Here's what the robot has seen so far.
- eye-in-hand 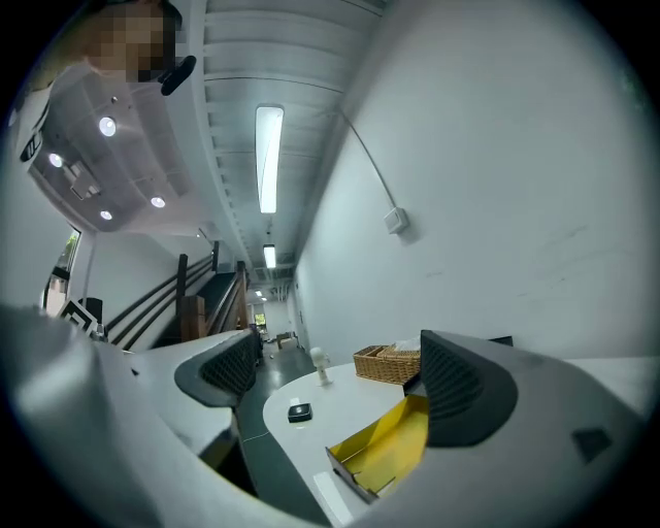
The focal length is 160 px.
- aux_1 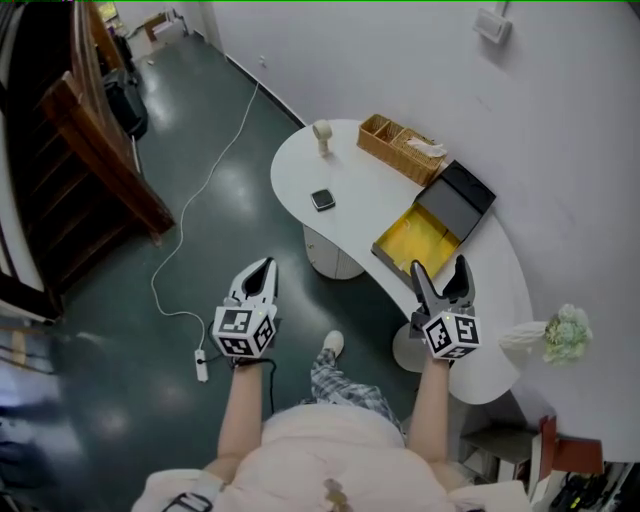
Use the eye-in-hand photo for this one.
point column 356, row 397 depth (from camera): 0.39 metres
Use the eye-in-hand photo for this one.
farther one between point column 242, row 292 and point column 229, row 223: Point column 242, row 292
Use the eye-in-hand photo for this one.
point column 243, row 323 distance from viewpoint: 2.80 metres
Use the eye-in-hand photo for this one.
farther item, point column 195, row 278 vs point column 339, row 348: Point column 195, row 278
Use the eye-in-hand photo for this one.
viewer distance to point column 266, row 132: 0.89 metres
